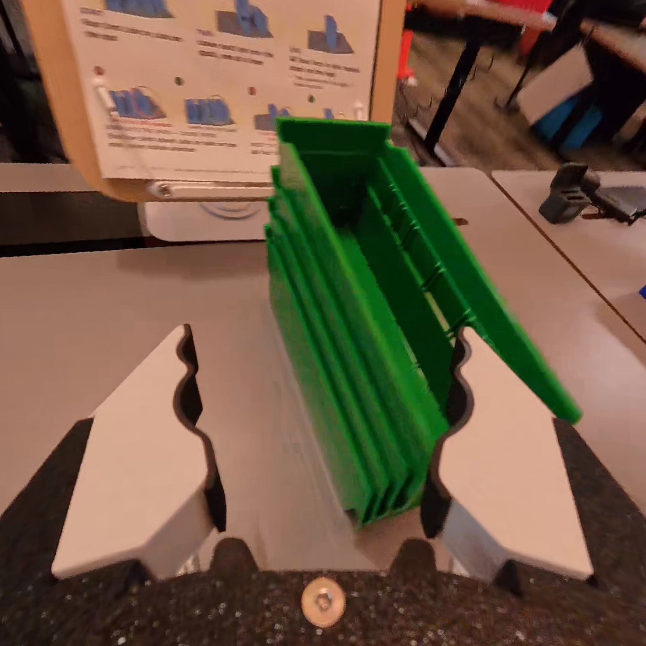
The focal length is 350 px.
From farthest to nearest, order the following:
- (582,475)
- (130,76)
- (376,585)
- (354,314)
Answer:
1. (130,76)
2. (354,314)
3. (582,475)
4. (376,585)

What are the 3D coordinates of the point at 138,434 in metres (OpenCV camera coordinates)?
(-0.043, 0.026, 0.080)

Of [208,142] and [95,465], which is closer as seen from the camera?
[95,465]

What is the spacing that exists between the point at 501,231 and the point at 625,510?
2.304 feet

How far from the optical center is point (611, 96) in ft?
9.460

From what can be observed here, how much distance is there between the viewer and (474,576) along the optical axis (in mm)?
62

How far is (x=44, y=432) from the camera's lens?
29.9cm

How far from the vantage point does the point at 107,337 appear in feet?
1.209

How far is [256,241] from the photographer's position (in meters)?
0.512

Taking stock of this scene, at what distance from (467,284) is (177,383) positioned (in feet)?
0.717

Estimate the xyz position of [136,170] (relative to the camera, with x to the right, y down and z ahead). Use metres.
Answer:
(-0.178, -0.143, 0.357)

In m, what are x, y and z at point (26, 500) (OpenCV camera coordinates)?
(-0.057, 0.034, 0.065)

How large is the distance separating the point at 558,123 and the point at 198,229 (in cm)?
358.1

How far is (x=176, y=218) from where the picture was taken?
0.497 meters

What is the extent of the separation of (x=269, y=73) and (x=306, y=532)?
1.438ft

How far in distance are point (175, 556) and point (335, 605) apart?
0.032 m

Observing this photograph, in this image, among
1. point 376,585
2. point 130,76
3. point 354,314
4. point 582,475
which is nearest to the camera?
point 376,585

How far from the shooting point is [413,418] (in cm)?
16.9

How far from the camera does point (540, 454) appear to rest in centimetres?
7.4

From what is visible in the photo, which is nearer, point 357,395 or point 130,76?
point 357,395

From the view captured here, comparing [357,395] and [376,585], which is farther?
[357,395]

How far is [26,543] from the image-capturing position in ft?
0.188

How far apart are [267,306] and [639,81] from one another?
3.729 metres
